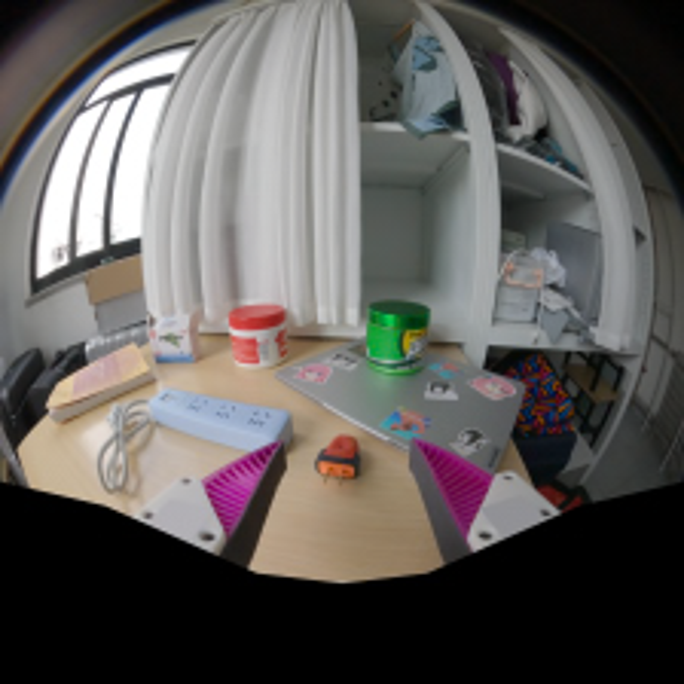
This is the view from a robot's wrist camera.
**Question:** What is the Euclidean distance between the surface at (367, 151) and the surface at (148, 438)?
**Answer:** approximately 72.4 centimeters

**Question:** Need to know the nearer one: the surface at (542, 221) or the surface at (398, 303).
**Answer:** the surface at (398, 303)

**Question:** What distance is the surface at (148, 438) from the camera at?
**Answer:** approximately 24.0 centimeters

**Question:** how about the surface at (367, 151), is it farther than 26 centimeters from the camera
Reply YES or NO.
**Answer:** YES

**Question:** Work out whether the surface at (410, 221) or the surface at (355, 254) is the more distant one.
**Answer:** the surface at (410, 221)

